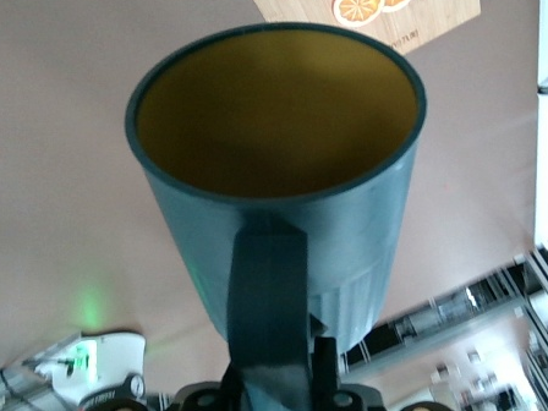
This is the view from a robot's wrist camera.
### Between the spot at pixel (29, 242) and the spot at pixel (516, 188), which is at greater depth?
spot at pixel (516, 188)

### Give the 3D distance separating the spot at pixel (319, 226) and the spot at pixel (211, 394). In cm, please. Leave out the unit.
5.2

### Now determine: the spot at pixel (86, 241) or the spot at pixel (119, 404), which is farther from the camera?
spot at pixel (86, 241)

